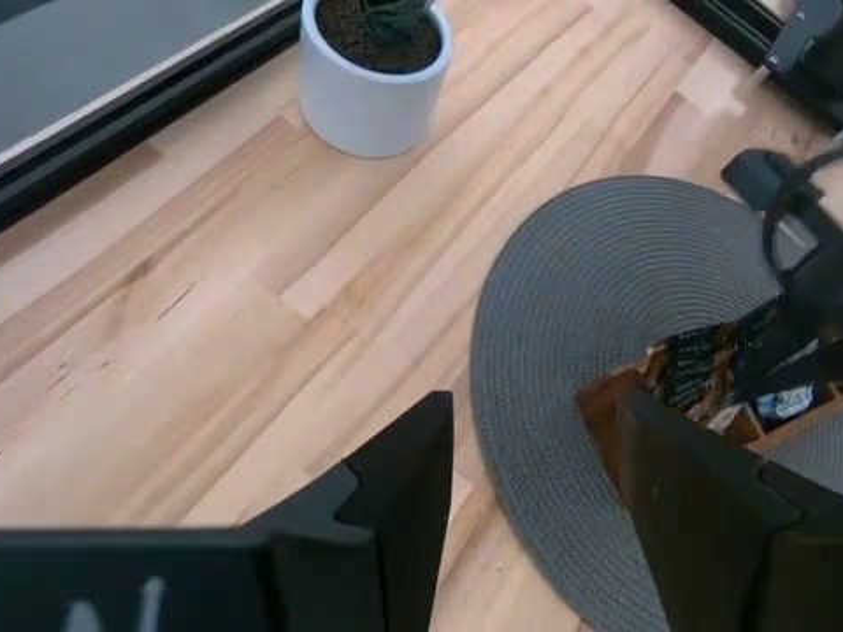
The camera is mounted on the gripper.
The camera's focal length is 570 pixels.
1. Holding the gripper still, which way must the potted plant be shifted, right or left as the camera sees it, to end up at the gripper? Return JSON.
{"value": "right"}
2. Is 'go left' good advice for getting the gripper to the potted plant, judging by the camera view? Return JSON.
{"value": "yes"}
